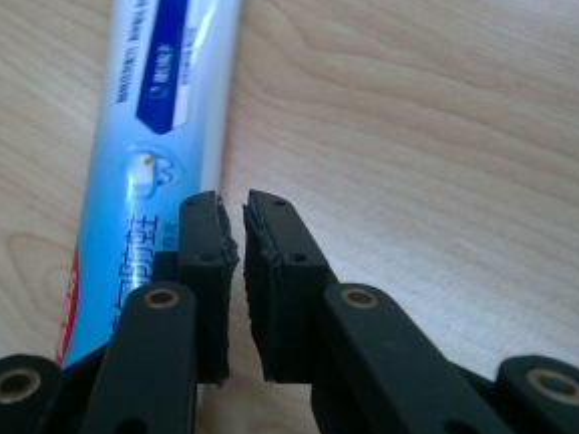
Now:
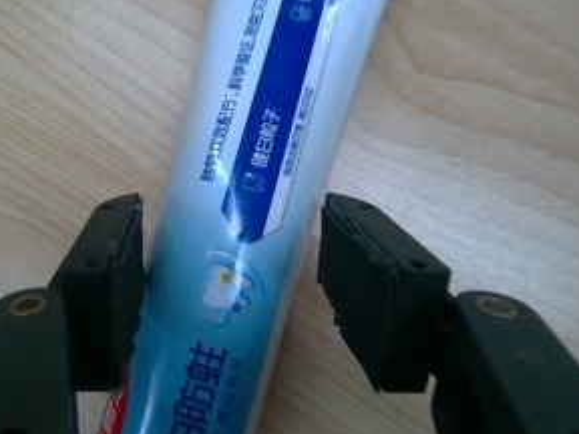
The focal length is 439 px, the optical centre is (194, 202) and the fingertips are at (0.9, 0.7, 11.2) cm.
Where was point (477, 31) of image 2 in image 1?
[355, 19]
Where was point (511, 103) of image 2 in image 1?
[385, 69]
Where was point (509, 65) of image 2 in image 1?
[381, 42]
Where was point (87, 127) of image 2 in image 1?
[39, 98]
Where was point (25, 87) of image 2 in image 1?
out of view
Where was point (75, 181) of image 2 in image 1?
[24, 140]
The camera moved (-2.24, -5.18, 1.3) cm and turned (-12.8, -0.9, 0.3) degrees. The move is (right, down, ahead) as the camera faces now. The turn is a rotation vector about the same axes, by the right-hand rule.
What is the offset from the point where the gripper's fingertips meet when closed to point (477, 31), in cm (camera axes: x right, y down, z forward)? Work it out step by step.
Match in image 1: (355, 19)
Lens distortion: small
Corrected for the turn = (355, 19) rotated by (12.8, 0.9, -0.3) degrees = (384, -113)
Disparity in y = -113 - 31 = -144 px
Pixels from centre = -113 - 202 = -315 px
Depth = (focal length * move down - pixels from centre * move ahead) / disparity = (439 * (-5.18) - (-315) * 1.3) / (-144) = (-2274.02 - (-409.5)) / (-144) = -1864.52 / (-144) = 12.9 cm
Right of the camera = (x - centre x) * depth / focal length = (477 - 194) * 12.9 / 439 = 8.3 cm
Down from the camera = (y - centre y) * depth / focal length = (31 - 202) * 12.9 / 439 = -5.0 cm
Offset = (right, down, depth) - fingertips = (8.3, -5.0, 12.9) - (0.9, 0.7, 11.2) = (7.4, -5.7, 1.7) cm
If I closed now, would that point be between the fingertips? no
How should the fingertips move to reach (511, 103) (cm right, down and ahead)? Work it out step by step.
Match in image 1: (385, 69)
Lens distortion: small
Corrected for the turn = (385, 69) rotated by (12.8, 0.9, -0.3) degrees = (412, -51)
Disparity in y = -51 - 103 = -154 px
Pixels from centre = -51 - 202 = -253 px
Depth = (focal length * move down - pixels from centre * move ahead) / disparity = (439 * (-5.18) - (-253) * 1.3) / (-154) = (-2274.02 - (-328.9)) / (-154) = -1945.12 / (-154) = 12.6 cm
Right of the camera = (x - centre x) * depth / focal length = (511 - 194) * 12.6 / 439 = 9.1 cm
Down from the camera = (y - centre y) * depth / focal length = (103 - 202) * 12.6 / 439 = -2.8 cm
Offset = (right, down, depth) - fingertips = (9.1, -2.8, 12.6) - (0.9, 0.7, 11.2) = (8.2, -3.5, 1.4) cm
If I closed now, would that point be between the fingertips? no
